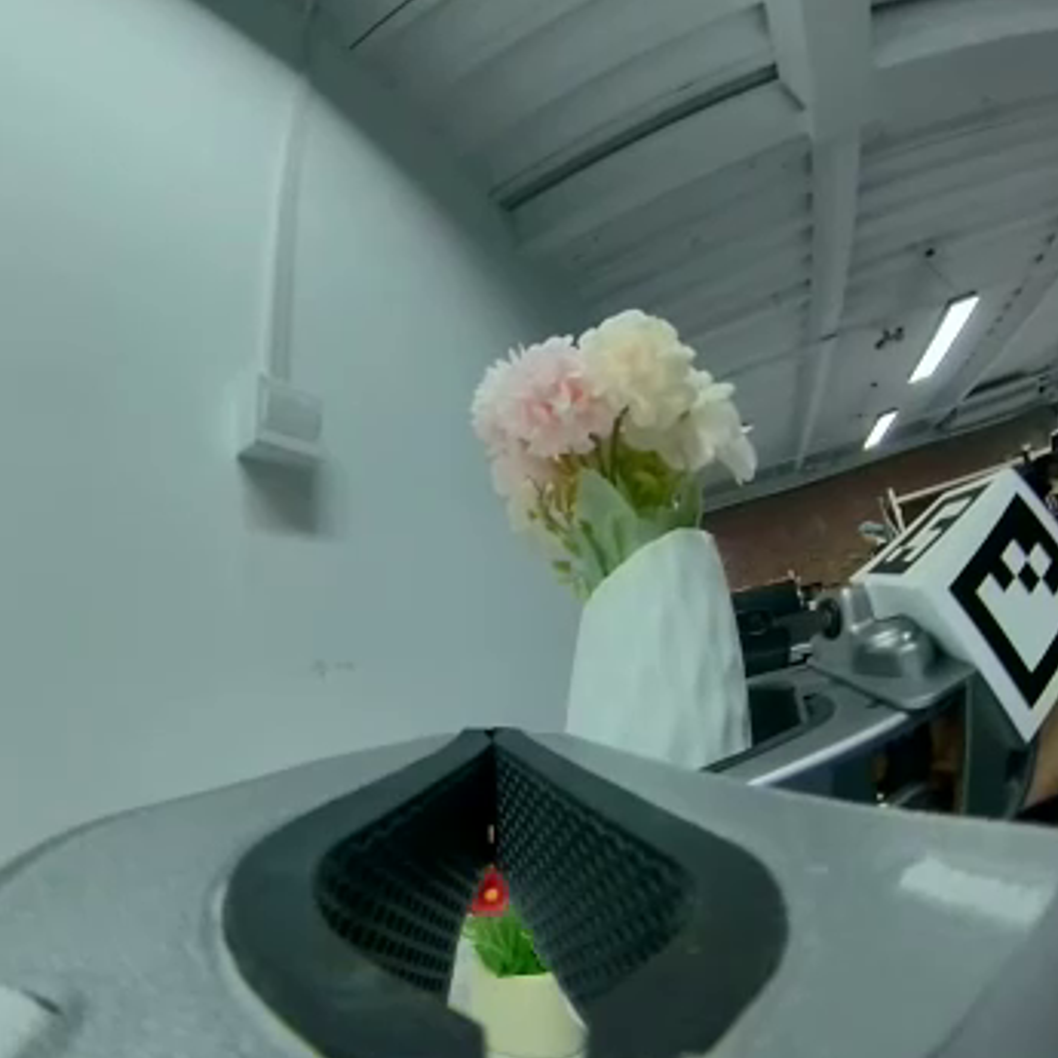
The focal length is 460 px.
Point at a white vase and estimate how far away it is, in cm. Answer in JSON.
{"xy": [654, 679], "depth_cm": 14.6}
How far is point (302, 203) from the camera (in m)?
1.013
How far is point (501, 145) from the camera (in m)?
1.535
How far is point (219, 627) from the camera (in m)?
0.643
